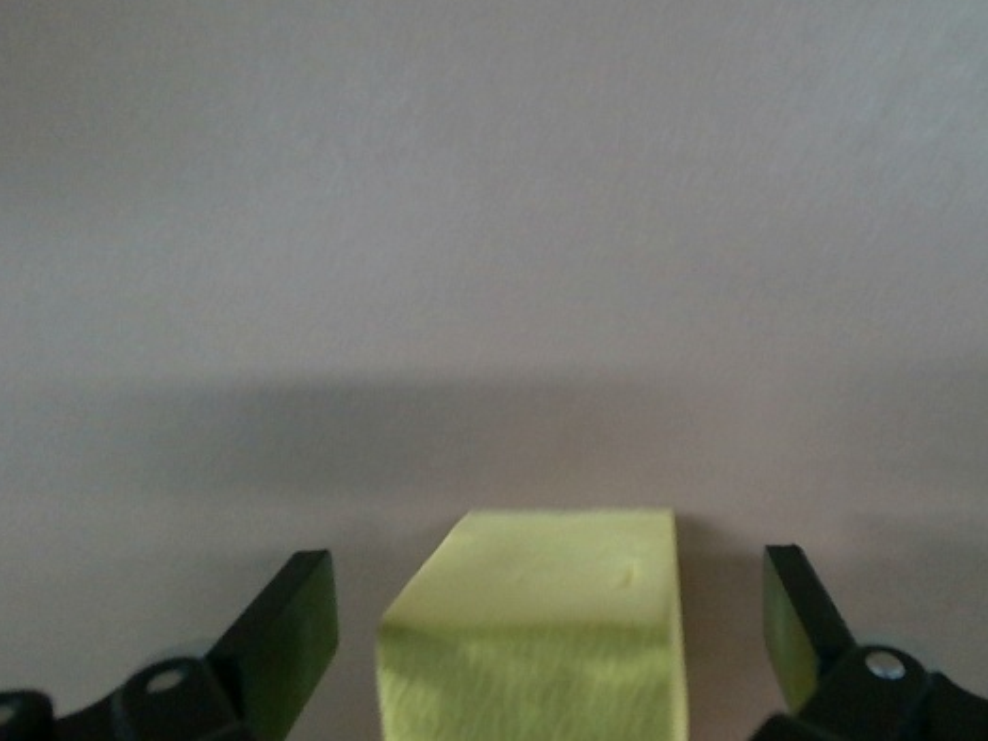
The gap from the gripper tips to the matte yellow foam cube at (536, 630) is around 30 millimetres.
